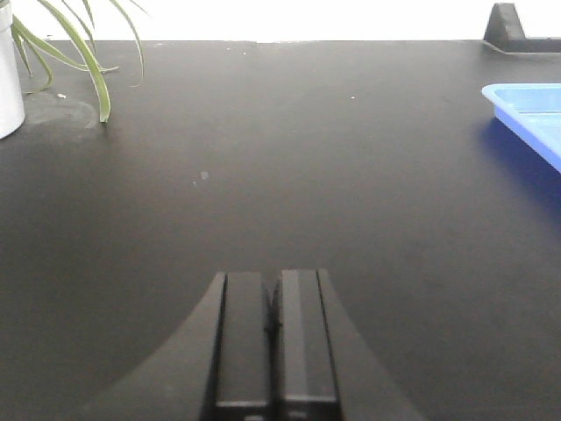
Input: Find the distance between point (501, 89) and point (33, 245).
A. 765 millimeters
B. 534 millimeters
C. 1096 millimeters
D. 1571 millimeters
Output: B.
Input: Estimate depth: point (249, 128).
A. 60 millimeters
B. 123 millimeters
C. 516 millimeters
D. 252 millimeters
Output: C.
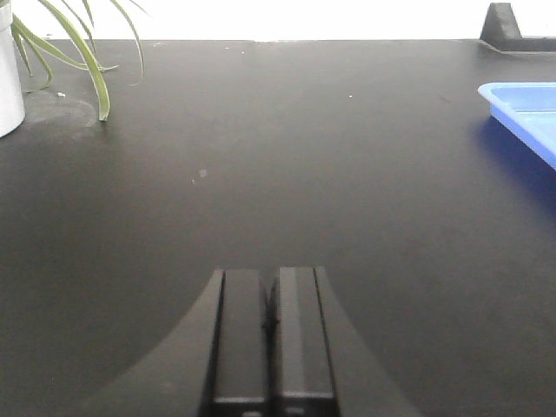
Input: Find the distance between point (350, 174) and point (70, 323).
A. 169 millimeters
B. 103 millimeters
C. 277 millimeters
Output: C.
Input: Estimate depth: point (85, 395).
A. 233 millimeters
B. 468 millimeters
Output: A.
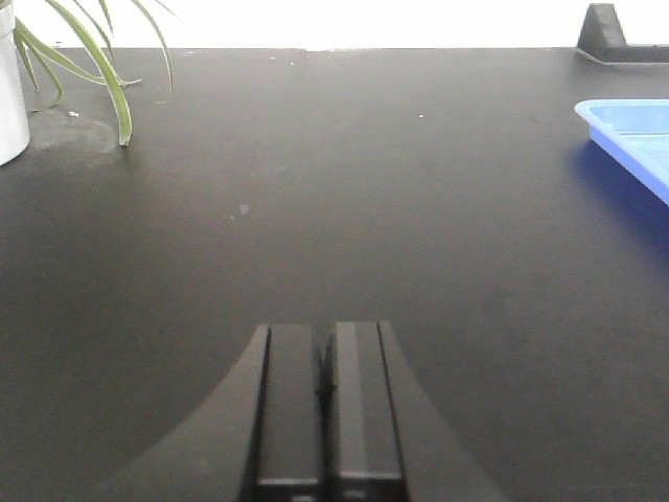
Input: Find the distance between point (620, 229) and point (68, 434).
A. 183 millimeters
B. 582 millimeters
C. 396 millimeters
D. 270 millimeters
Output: C.
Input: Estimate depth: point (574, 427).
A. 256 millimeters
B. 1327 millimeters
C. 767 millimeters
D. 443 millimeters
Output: A.
